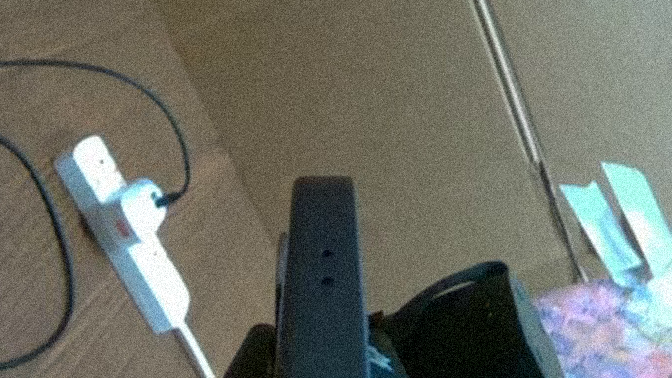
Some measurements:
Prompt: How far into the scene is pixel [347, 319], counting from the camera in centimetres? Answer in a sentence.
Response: In camera coordinates, pixel [347, 319] has a depth of 8.2 cm.

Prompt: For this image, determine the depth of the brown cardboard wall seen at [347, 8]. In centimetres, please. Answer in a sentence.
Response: From the viewpoint of this photo, the brown cardboard wall seen at [347, 8] is 89.9 cm away.

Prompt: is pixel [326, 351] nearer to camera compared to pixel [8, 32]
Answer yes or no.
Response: yes

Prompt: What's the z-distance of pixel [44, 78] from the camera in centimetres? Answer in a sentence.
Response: Pixel [44, 78] appears at a camera distance of 61.7 cm.

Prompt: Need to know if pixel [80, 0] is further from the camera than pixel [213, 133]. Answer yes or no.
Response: no

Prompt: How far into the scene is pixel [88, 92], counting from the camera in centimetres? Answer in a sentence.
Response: The distance between the camera and pixel [88, 92] comes out to 68.3 cm.

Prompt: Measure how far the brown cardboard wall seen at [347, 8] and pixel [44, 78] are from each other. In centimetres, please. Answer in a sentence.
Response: Going straight from the brown cardboard wall seen at [347, 8] to pixel [44, 78] covers 43.9 cm.

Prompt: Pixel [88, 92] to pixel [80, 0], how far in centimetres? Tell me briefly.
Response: Straight-line distance, pixel [88, 92] to pixel [80, 0]: 12.4 cm.

